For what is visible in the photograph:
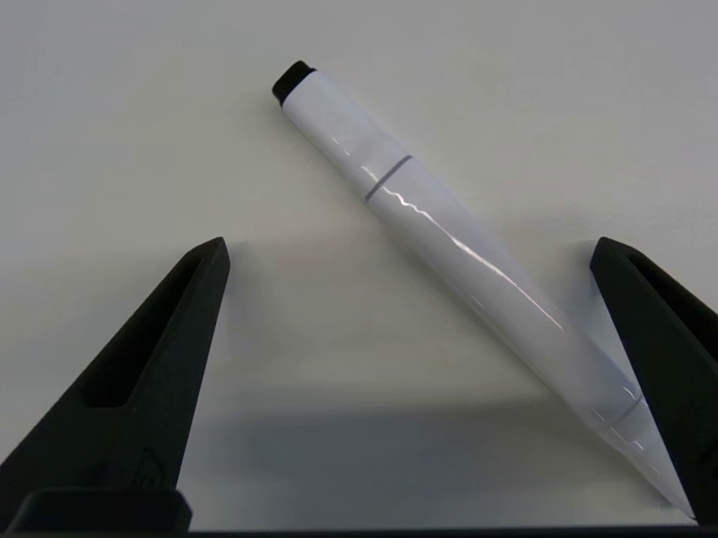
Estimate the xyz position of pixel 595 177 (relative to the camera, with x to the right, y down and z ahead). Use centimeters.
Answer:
(6.6, -2.5, 13.1)

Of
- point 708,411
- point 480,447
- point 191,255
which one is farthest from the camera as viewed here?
point 480,447

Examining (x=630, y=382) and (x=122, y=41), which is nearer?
(x=630, y=382)

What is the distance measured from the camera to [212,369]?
138mm

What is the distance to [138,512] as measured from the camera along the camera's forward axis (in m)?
0.058

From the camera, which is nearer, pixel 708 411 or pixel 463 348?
pixel 708 411

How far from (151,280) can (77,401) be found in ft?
0.229

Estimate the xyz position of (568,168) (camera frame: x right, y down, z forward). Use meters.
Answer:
(0.058, -0.028, 0.132)

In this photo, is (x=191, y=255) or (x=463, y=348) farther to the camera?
(x=463, y=348)

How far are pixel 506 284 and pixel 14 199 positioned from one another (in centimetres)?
14.2

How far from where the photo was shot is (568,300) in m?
0.130

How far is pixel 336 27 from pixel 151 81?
0.183 feet

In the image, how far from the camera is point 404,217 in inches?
4.76

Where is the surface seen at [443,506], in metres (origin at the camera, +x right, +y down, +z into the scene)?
(0.024, 0.066, 0.132)

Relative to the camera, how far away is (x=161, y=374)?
0.268 feet

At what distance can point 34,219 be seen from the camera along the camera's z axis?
144 millimetres

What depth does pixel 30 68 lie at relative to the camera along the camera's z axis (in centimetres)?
14.6

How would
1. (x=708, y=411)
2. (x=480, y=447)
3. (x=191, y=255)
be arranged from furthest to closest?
(x=480, y=447) > (x=191, y=255) > (x=708, y=411)

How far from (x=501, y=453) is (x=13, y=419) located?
140 millimetres

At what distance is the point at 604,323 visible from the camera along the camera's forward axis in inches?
5.09

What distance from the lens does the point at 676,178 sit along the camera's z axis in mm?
129

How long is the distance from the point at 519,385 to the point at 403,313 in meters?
0.038

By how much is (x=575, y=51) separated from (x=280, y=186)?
9.1 cm
